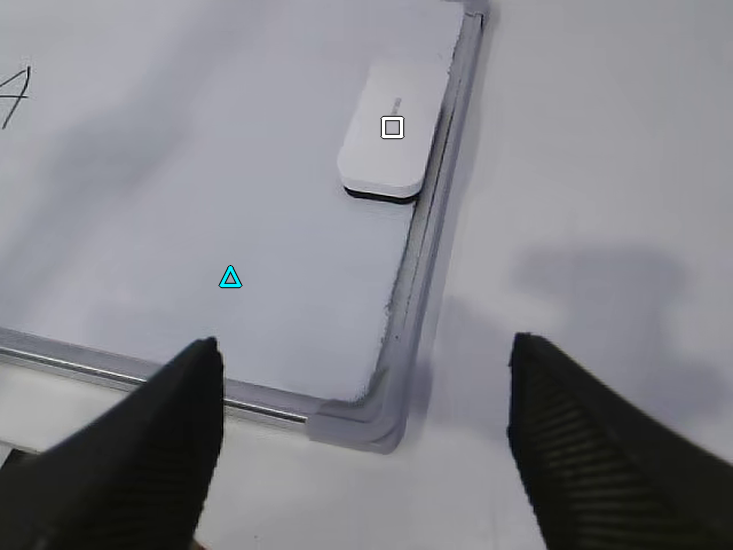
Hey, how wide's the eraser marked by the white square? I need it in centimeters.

About 6 centimetres

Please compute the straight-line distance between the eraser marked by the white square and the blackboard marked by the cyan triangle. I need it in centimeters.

About 15 centimetres

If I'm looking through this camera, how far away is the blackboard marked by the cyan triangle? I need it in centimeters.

About 37 centimetres

